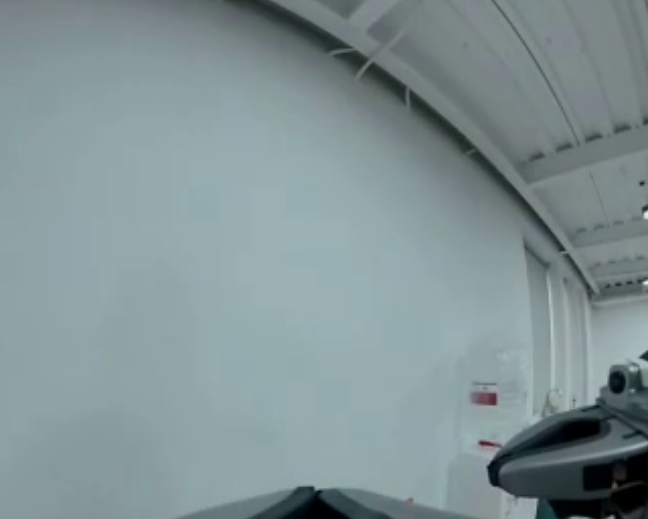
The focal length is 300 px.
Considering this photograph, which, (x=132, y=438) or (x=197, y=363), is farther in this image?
(x=197, y=363)

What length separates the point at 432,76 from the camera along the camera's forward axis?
1.898 m

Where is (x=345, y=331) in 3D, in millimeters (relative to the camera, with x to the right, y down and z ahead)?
(78, 256, 1082)

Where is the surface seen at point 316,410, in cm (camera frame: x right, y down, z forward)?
(-2.2, 48.6, 90.8)

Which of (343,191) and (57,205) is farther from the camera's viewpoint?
(343,191)

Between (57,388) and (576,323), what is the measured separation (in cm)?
602.9

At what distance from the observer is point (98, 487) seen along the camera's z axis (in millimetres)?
488

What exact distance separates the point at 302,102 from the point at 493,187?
6.369ft

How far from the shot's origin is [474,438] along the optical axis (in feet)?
3.891

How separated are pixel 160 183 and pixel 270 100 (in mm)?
609

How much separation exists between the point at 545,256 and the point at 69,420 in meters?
4.763

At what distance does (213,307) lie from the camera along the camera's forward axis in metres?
0.833

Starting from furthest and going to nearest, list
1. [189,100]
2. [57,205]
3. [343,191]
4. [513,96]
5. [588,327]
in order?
[588,327], [513,96], [343,191], [189,100], [57,205]

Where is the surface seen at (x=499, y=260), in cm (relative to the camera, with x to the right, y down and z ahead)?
(131.4, -4.3, 217.6)

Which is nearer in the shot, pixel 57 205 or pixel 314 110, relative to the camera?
pixel 57 205

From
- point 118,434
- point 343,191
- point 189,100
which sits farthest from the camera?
point 343,191

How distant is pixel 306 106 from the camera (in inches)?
53.10

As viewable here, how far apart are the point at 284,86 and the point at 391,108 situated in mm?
761

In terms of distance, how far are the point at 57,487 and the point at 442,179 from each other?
2.261 meters

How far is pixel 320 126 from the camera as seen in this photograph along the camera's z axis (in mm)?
1356

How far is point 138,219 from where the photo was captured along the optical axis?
789 millimetres

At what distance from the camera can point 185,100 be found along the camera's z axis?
3.267 ft

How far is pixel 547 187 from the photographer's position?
9.786 ft
